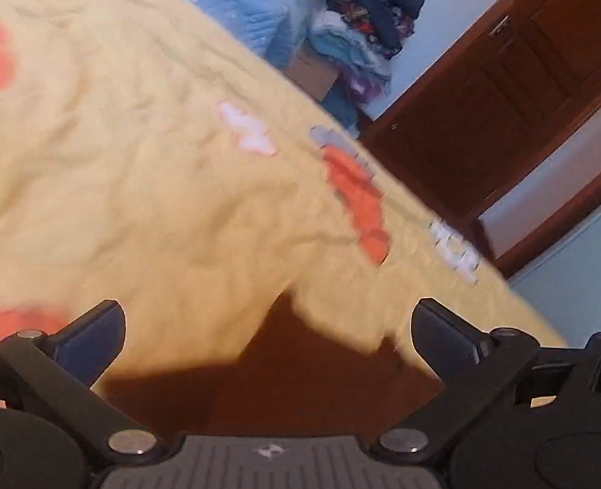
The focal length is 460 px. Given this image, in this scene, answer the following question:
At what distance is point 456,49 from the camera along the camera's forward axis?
212.1 centimetres

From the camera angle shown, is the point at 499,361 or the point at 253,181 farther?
the point at 253,181

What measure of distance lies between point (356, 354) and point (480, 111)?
2.34m

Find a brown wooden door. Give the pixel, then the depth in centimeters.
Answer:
(543, 80), 216.4 centimeters

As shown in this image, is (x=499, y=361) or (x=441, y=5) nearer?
(x=499, y=361)

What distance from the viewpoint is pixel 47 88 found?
259 millimetres

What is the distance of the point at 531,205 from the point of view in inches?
93.65

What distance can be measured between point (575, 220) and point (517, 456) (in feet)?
5.26

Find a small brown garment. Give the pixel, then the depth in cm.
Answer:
(277, 377), 26.4 cm

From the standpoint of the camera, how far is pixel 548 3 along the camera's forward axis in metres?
1.90

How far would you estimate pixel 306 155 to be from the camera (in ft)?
1.48

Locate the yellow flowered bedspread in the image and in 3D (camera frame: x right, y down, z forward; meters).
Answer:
[60,166], at (-0.136, -0.042, 0.236)

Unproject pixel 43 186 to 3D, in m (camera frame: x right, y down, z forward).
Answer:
(-0.138, -0.029, 0.221)

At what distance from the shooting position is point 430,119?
2367 millimetres

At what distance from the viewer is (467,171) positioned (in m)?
2.54

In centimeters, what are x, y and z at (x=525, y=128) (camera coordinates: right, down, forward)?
(129.1, -62.3, 235.5)

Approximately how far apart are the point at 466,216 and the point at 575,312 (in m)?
1.51

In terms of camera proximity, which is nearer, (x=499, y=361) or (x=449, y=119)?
(x=499, y=361)

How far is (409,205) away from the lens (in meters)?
0.57

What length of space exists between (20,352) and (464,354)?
10.0cm
